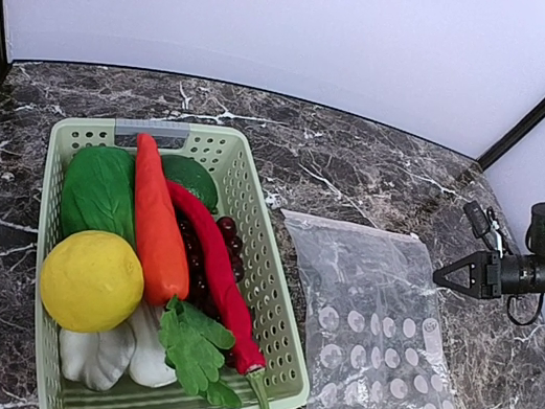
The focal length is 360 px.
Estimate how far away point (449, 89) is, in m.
0.620
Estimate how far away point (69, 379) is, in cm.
28.0
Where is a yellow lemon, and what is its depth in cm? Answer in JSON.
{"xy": [92, 285], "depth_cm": 22.5}
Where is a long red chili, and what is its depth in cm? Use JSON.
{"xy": [250, 361], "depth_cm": 26.5}
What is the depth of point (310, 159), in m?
0.536
